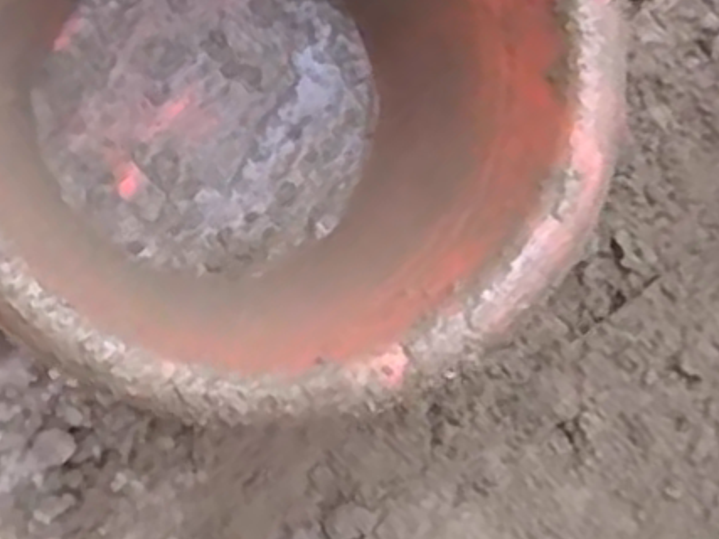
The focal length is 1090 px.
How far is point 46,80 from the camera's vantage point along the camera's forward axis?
1.774 feet

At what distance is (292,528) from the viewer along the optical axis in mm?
551

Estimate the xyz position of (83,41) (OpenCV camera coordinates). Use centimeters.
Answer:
(-14.4, -11.9, 55.2)

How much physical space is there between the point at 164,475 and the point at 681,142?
31.6cm

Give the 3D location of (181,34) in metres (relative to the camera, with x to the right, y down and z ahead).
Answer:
(-0.094, -0.125, 0.567)

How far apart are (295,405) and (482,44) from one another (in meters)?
0.18

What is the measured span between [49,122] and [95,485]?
183 mm

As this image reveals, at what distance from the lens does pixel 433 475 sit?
21.97 inches

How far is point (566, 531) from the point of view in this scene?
56.2 centimetres

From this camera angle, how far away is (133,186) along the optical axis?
560 millimetres

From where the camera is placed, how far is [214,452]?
21.59 inches

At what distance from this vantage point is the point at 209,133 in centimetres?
57.0

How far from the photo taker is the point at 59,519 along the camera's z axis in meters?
0.53

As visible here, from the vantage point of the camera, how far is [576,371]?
0.58 meters

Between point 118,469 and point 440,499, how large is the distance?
0.510ft

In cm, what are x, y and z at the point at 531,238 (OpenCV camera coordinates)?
(5.9, -1.2, 40.8)

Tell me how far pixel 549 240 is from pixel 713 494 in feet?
0.76

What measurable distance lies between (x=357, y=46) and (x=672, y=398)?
23.2 centimetres
